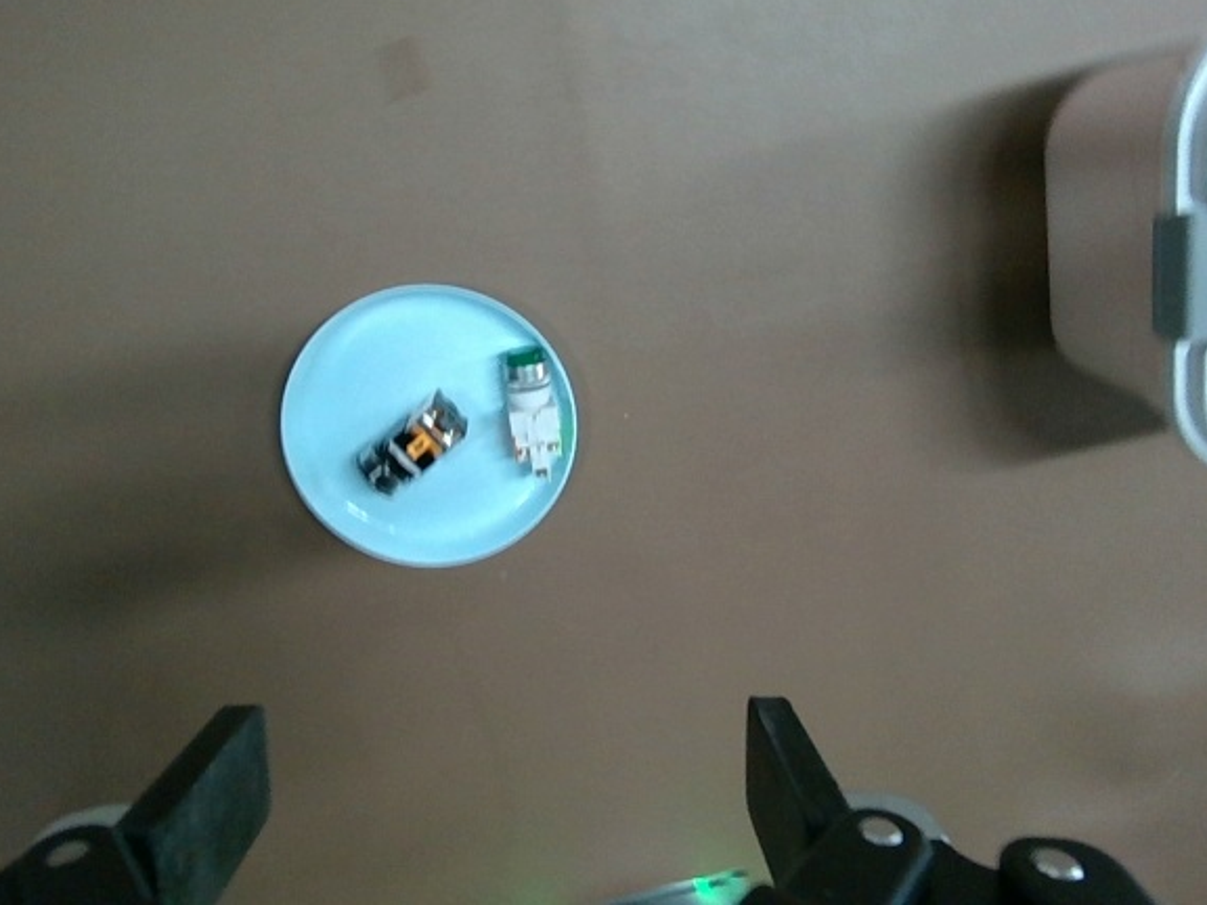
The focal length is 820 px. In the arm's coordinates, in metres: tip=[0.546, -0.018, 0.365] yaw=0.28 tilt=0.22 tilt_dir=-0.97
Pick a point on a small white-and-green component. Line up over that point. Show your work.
Small white-and-green component: at (531, 403)
Spot straight below the gripper: (506, 339)
Error right in the image ≈ 0.014 m
Error up in the image ≈ -0.034 m
Image right, in the arm's axes = (cos(yaw), sin(yaw)) = (cos(0.28), sin(0.28)) = (0.961, 0.276)
Image up, in the arm's axes = (-sin(yaw), cos(yaw)) = (-0.276, 0.961)
Move = error right × image right + error up × image up = 0.014 × (0.961, 0.276) + (-0.034) × (-0.276, 0.961) = (0.023, -0.029) m
Goal = tip + move = (0.546, -0.018) + (0.023, -0.029) = (0.569, -0.047) m
Distance to move = √(0.023² + (-0.029)²) = 0.037 m
Already lined up (within 0.02 m)? 0.037 ≥ 0.02, so no
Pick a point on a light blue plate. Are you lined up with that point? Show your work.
Light blue plate: at (401, 344)
Spot straight below the gripper: (506, 339)
Error right in the image ≈ -0.066 m
Error up in the image ≈ -0.001 m
Image right, in the arm's axes = (cos(yaw), sin(yaw)) = (cos(0.28), sin(0.28)) = (0.961, 0.276)
Image up, in the arm's axes = (-sin(yaw), cos(yaw)) = (-0.276, 0.961)
Move = error right × image right + error up × image up = -0.066 × (0.961, 0.276) + (-0.001) × (-0.276, 0.961) = (-0.063, -0.019) m
Goal = tip + move = (0.546, -0.018) + (-0.063, -0.019) = (0.483, -0.037) m
Distance to move = √((-0.063)² + (-0.019)²) = 0.066 m
Lined up (within 0.02 m)? 0.066 ≥ 0.02, so no
